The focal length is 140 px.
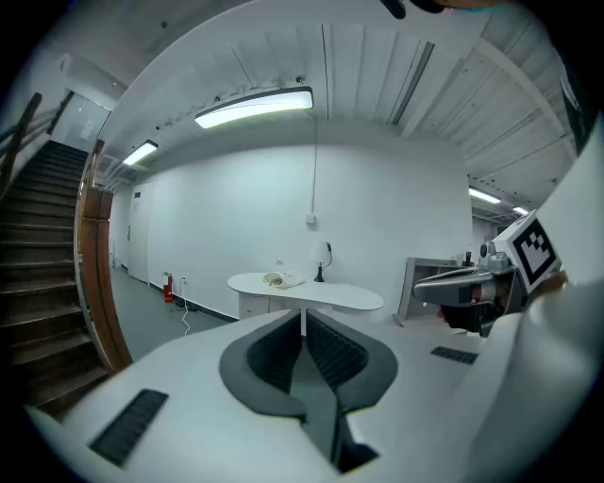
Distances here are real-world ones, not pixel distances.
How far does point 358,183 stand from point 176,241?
8.557 ft

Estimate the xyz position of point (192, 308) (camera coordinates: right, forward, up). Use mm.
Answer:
(-1597, 1661, -969)

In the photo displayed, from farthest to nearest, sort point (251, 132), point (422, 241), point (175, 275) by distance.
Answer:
point (175, 275)
point (251, 132)
point (422, 241)

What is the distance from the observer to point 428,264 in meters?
1.065

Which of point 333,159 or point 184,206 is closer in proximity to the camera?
point 333,159

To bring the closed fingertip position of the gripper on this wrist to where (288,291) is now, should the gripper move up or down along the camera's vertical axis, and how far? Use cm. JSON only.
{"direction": "down", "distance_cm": 30.0}

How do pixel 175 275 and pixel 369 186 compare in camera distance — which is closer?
pixel 369 186

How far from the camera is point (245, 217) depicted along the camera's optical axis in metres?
1.546

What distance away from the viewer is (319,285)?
3.846 ft

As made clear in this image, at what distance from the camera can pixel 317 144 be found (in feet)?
4.661

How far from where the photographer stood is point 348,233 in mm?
1354

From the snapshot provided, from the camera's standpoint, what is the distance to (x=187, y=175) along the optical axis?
69.00 inches

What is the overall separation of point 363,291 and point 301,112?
2.000m

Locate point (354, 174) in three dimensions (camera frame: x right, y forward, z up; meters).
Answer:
(0.534, 1.353, 0.704)

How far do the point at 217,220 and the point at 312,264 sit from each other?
128.4 cm

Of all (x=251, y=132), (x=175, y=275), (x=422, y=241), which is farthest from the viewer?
(x=175, y=275)

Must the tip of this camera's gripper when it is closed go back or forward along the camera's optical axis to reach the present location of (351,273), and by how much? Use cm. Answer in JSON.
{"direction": "forward", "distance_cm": 122.9}

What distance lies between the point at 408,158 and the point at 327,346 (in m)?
1.938

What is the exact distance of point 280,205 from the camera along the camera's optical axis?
1.477 meters

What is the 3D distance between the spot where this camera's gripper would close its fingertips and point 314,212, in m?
1.355

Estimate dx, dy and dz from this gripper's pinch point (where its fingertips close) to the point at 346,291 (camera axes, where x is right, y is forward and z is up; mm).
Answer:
(329, 925, -335)

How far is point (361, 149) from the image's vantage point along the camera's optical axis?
4.396 ft

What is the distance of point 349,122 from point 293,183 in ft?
3.414

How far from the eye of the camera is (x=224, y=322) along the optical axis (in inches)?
60.86

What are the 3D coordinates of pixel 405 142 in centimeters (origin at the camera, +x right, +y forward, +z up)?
(119.5, 125.3, 115.5)

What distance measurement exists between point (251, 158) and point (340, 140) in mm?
1073
